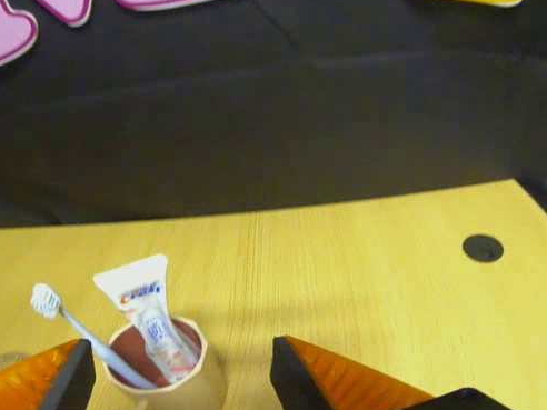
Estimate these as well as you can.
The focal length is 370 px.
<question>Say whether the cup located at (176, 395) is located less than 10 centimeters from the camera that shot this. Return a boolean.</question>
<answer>false</answer>
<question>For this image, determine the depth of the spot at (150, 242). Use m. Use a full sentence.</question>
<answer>From where the picture was taken, the spot at (150, 242) is about 0.47 meters away.</answer>
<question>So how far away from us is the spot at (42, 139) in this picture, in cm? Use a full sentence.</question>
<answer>The camera is separated from the spot at (42, 139) by 37 centimeters.</answer>
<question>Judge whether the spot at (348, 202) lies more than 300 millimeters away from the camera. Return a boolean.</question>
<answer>true</answer>
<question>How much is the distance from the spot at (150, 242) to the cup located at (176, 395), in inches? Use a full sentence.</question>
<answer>The vector from the spot at (150, 242) to the cup located at (176, 395) has a length of 12 inches.</answer>
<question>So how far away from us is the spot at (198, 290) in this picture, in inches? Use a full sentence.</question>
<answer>Looking through the camera, the spot at (198, 290) is about 15 inches away.</answer>
